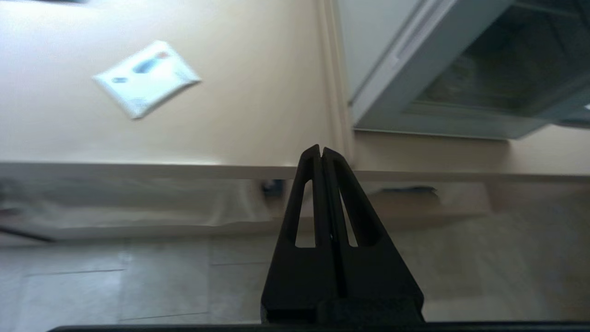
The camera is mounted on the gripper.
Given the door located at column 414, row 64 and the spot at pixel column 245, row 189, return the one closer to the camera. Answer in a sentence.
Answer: That's the door located at column 414, row 64.
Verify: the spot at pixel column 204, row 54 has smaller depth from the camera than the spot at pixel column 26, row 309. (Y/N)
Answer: Y
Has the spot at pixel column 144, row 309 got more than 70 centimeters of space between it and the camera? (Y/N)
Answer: Y
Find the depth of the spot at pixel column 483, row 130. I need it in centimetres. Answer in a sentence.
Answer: I'd say 57 centimeters.
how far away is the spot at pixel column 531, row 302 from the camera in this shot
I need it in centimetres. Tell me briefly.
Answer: Looks like 154 centimeters.
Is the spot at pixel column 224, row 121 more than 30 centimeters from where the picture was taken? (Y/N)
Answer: Y
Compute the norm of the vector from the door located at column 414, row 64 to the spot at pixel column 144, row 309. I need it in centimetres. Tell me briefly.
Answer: About 124 centimeters.
